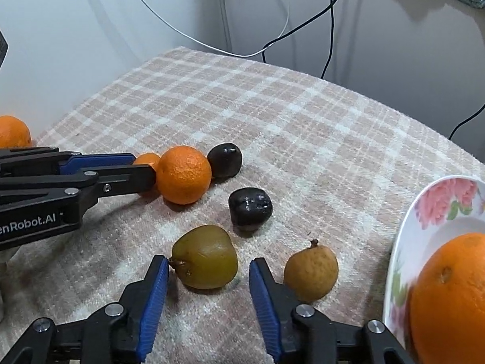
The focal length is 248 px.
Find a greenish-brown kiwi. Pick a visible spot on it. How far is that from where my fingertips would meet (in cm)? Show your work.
Where the fingertips would meet: at (208, 268), depth ≈ 12.9 cm
Greenish-brown kiwi: at (204, 259), depth ≈ 11.0 cm
Ahead = object depth - fingertip depth = 11.0 - 12.9 = -1.9 cm
Right of the fingertips ≈ -0.2 cm
Down from the fingertips ≈ -1.0 cm
Total distance = √(ahead² + right² + down²) = √((-1.9)² + (-0.2)² + (-1.0)²) = 2.2 cm
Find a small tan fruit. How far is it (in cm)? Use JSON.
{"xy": [311, 270], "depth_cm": 10.1}
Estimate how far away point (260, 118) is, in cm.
20.3
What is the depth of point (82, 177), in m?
0.119
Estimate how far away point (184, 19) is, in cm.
35.4
